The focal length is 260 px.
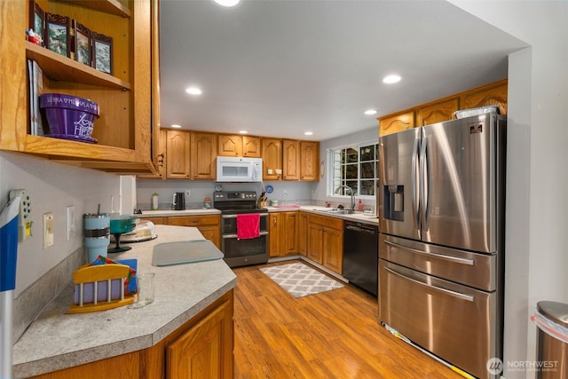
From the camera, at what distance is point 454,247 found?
5.85 feet

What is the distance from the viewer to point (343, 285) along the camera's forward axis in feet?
10.9

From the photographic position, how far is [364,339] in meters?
2.16

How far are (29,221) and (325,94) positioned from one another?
2.25m

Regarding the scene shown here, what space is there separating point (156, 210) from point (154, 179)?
1.74 ft

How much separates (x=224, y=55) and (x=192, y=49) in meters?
0.20

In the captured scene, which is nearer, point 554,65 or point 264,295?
point 554,65

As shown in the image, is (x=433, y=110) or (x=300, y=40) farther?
(x=433, y=110)

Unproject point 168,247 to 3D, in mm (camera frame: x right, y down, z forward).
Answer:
(-757, 377, 1698)

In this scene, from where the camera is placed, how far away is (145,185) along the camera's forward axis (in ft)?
13.4

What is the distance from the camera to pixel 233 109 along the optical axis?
2.93 m

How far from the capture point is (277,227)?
14.1 ft

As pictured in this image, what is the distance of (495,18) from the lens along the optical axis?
1.39 metres

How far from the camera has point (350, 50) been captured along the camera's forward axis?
1.63 metres

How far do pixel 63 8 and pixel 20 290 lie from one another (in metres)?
0.94

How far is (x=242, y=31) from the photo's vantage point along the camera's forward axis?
56.9 inches

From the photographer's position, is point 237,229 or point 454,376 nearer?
point 454,376

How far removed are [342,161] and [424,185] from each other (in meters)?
2.83

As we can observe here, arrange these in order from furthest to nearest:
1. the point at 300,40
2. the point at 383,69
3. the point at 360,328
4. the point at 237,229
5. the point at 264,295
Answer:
1. the point at 237,229
2. the point at 264,295
3. the point at 360,328
4. the point at 383,69
5. the point at 300,40

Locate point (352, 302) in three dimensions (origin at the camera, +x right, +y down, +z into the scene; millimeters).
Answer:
(755, 1237, 2852)

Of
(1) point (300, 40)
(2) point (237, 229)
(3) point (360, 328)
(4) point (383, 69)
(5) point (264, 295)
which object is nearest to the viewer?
(1) point (300, 40)

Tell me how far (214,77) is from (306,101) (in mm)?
969

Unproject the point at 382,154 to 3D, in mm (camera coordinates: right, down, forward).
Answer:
(891, -312, 2340)
